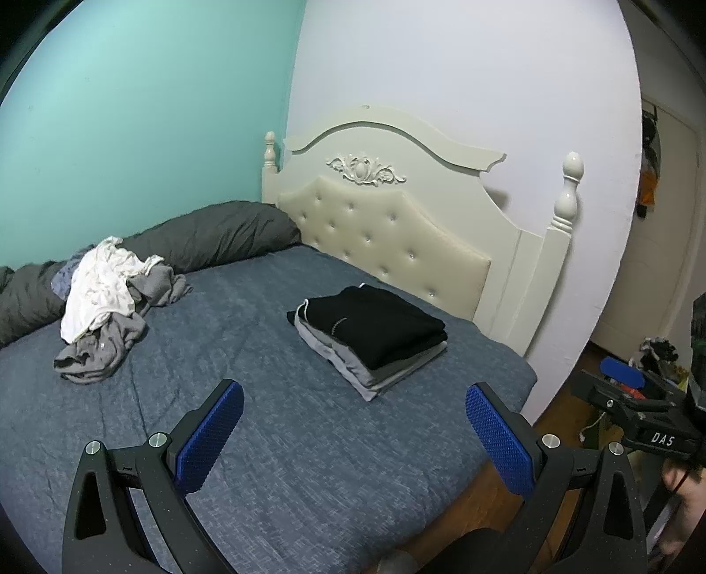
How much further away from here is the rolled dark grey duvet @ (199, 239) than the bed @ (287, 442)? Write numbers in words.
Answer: fifty-one centimetres
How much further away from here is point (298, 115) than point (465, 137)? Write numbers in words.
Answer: fifty centimetres
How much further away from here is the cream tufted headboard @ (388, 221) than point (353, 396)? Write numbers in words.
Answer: thirty-three centimetres
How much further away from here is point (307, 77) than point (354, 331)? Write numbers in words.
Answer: fifty centimetres
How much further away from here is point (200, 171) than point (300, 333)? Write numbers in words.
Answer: forty centimetres
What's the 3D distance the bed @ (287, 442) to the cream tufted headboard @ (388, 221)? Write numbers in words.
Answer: seventy-three centimetres
